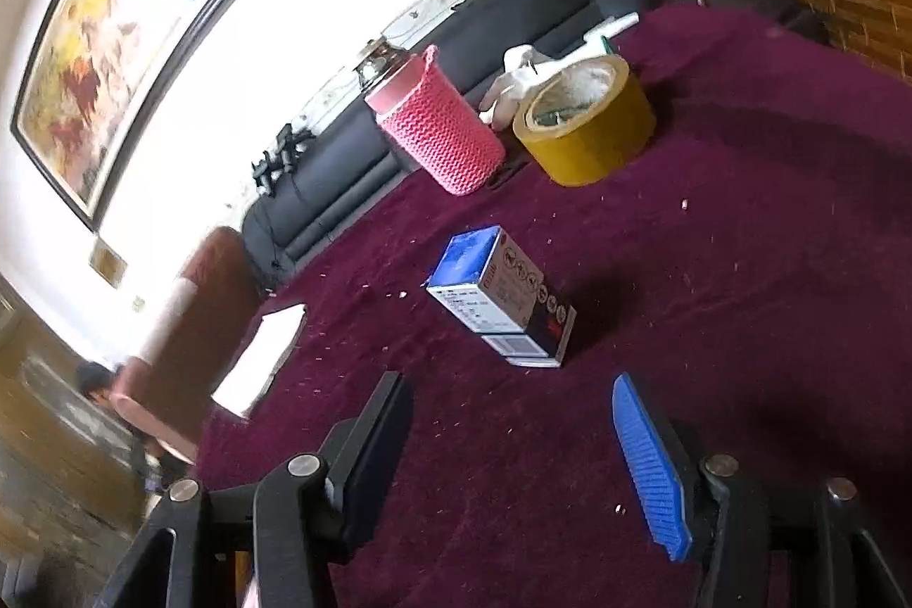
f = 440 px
Ignore everything else; how wide is the blue-and-white cardboard box? 1.8 in
What is the length of the blue-and-white cardboard box at its widest or tallest, whichever is longer? 3.2 in
Please tell me the depth of the blue-and-white cardboard box as seen from the camera. 7.5 in
